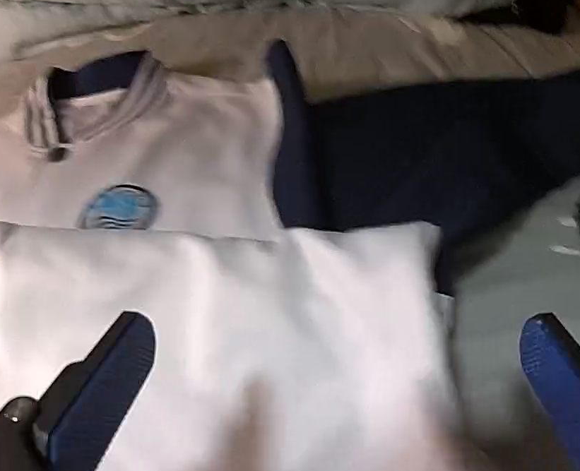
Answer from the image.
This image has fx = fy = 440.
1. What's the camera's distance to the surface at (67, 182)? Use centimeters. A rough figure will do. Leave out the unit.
32
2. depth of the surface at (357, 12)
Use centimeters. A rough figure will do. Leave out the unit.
53
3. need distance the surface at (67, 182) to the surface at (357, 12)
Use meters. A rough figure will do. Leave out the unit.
0.43
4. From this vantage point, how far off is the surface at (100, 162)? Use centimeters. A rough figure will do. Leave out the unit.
34
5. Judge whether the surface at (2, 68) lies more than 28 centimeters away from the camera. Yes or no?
Yes.
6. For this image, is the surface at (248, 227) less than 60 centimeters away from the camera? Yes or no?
Yes.
